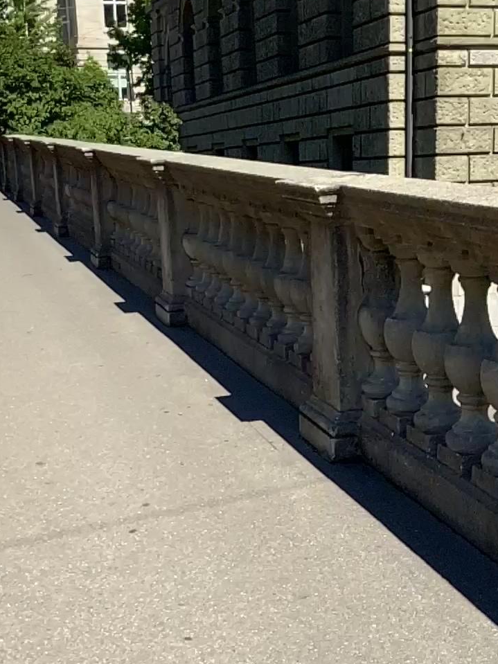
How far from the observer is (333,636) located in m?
2.82

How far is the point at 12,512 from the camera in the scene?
3.94 m

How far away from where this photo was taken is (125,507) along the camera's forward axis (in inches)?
155

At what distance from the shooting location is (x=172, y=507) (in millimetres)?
3911

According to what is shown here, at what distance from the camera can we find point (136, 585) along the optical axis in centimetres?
325

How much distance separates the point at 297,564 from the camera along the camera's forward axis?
332 cm
